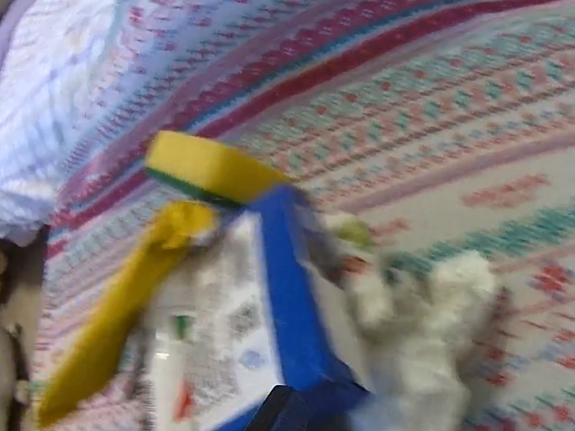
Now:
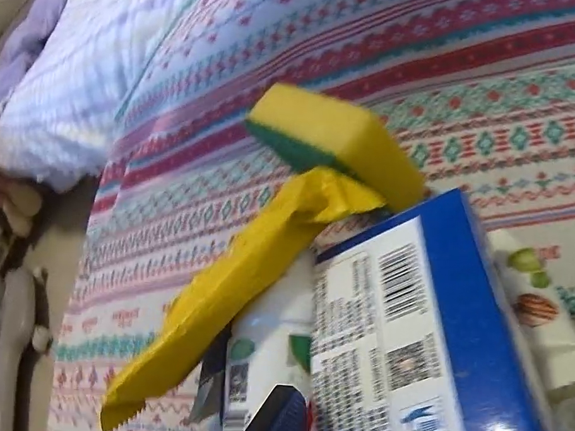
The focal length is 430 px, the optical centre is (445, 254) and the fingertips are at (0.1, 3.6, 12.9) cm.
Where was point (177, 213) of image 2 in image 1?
[116, 245]
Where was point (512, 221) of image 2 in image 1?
[368, 203]
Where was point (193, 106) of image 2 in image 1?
[116, 148]
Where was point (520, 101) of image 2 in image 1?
[374, 99]
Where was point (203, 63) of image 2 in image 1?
[116, 110]
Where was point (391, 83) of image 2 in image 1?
[272, 102]
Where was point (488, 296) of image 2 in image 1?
[296, 266]
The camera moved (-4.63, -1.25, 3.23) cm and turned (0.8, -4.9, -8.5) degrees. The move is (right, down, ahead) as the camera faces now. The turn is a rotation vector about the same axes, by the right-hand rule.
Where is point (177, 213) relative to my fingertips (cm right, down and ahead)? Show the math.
Match in image 1: (116, 245)
Lens distortion: too large to triangulate
Depth ≈ 27.0 cm
Right of the camera ≈ -19.6 cm
Down from the camera ≈ -3.0 cm
Offset = (right, down, depth) − fingertips = (-19.6, -3.0, 27.0) − (0.1, 3.6, 12.9) = (-19.7, -6.6, 14.1) cm
Would closing now pinch that exact spot? no
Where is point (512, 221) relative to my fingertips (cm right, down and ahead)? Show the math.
Match in image 1: (368, 203)
Lens distortion: small
Corrected for the turn = (368, 203) rotated by (-0.8, 4.9, 8.5) degrees = (413, 202)
Disparity in x = 413 − 512 = -99 px
Pixels from centre = 413 − 445 = -32 px
Depth = (focal length × move right − pixels from centre × move ahead) / disparity = (430 × (-4.63) − (-32) × 3.23) / (-99) = (-1990.9 − (-103.36)) / (-99) = -1887.54 / (-99) = 19.1 cm
Right of the camera = (x − centre x) × depth / focal length = (512 − 445) × 19.1 / 430 = 3.0 cm
Down from the camera = (y − centre y) × depth / focal length = (221 − 254) × 19.1 / 430 = -1.5 cm
Offset = (right, down, depth) − fingertips = (3.0, -1.5, 19.1) − (0.1, 3.6, 12.9) = (2.9, -5.1, 6.2) cm
Would closing now pinch that exact spot? no
